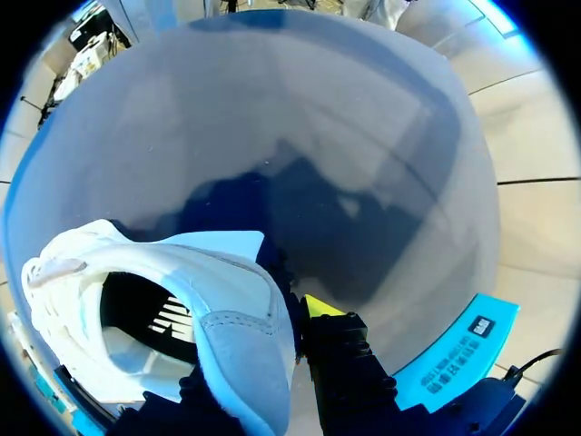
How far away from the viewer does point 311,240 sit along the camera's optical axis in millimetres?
176

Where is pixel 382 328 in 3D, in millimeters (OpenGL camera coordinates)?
(121, -137, -200)

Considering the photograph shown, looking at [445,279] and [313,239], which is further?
[445,279]

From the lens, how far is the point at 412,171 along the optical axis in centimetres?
20.3

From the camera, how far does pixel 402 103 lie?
0.660 ft

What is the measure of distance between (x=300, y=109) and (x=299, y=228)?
0.120 m

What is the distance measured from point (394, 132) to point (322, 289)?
0.676ft

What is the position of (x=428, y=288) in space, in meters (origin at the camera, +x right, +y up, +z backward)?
(0.205, -0.097, -0.216)

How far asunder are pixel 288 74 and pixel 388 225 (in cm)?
20.5

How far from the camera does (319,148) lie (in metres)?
0.176

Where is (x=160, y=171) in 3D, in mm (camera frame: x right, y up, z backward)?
(-120, 48, -145)

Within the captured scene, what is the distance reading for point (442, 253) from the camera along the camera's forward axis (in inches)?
8.71

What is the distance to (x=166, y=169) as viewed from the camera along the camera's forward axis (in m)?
0.147

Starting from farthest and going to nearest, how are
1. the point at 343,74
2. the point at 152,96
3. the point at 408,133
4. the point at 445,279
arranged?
the point at 445,279 > the point at 408,133 > the point at 343,74 > the point at 152,96

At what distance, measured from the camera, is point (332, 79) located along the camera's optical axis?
178 mm

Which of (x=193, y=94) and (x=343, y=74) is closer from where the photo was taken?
(x=193, y=94)

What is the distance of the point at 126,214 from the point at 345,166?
0.226 metres

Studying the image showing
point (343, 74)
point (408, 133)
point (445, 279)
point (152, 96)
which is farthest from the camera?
point (445, 279)

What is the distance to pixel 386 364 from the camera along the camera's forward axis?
0.680 feet

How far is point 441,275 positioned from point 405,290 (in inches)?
3.63

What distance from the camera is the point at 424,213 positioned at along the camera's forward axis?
0.208 m

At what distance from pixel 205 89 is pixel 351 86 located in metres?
0.169
